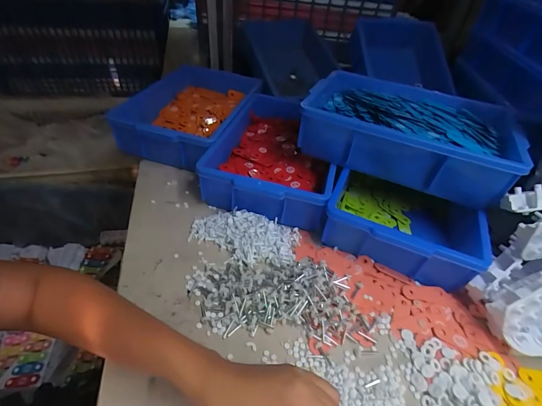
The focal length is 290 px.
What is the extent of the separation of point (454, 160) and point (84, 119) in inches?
59.96

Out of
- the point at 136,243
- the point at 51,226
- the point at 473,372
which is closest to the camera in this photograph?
the point at 473,372

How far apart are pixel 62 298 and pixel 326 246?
386 mm

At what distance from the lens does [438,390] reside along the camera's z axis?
14.33 inches

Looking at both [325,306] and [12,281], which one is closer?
[12,281]

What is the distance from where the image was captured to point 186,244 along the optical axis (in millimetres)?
505

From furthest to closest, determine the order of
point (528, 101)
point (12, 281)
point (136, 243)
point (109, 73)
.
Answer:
point (109, 73)
point (528, 101)
point (136, 243)
point (12, 281)

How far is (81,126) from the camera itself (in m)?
1.352

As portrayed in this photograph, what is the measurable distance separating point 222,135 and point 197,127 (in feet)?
0.409

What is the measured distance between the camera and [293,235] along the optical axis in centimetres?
53.2

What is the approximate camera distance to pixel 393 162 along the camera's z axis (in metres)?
0.506

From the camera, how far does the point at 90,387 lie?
40.2cm

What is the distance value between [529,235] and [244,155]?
0.487m

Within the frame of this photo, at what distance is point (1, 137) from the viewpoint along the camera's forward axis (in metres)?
1.288

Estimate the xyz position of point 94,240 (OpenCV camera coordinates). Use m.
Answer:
(-0.652, 0.139, 1.087)

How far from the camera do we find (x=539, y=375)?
0.395 m

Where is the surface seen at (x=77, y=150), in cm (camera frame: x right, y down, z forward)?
(-72.3, -19.7, 109.8)

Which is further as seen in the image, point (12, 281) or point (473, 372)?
point (473, 372)

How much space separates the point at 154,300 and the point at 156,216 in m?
0.173

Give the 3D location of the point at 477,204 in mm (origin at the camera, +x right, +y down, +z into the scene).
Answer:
(337, 3, 482)

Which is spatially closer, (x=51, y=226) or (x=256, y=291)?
(x=256, y=291)

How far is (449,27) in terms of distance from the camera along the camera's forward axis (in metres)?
1.010

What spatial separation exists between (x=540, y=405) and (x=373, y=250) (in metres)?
0.268
